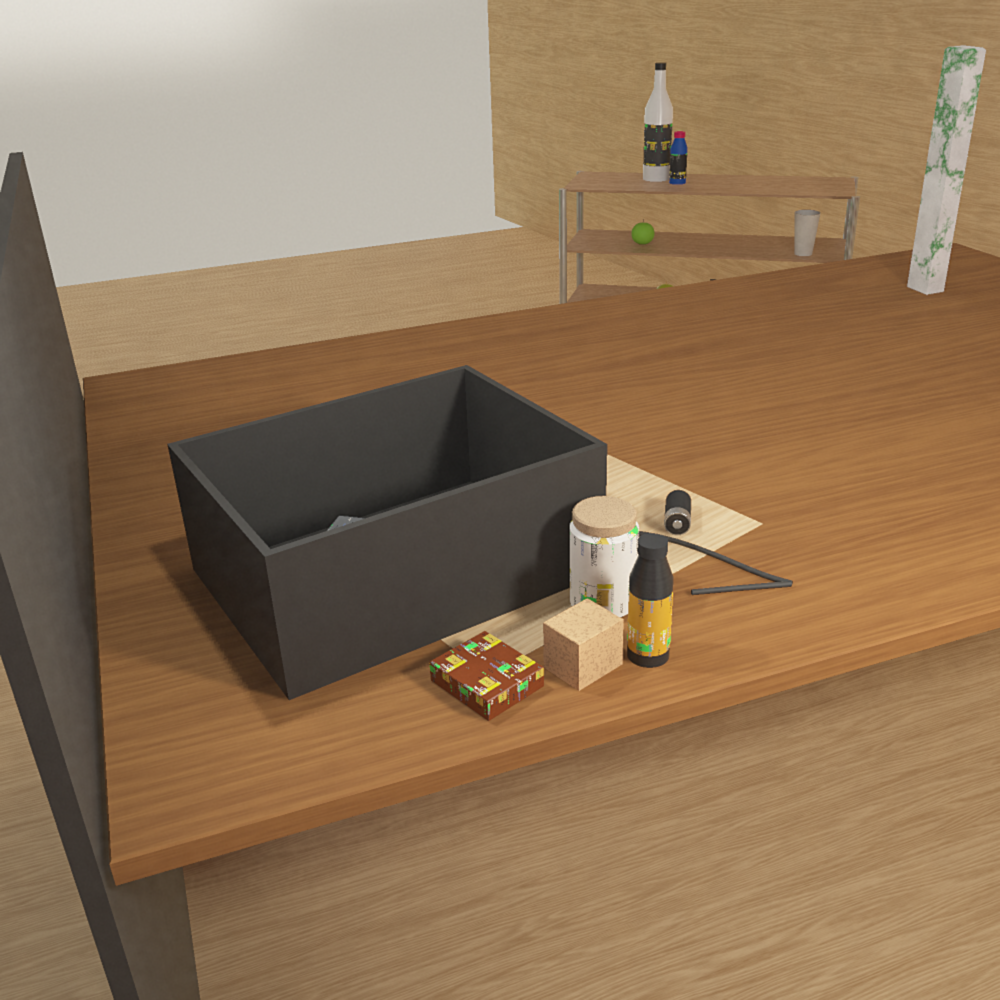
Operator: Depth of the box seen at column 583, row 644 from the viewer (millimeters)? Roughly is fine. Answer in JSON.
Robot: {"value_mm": 1021}
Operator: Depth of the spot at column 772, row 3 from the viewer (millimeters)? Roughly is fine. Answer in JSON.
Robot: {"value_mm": 3834}
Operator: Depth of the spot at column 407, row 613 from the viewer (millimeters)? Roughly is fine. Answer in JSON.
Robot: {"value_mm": 1087}
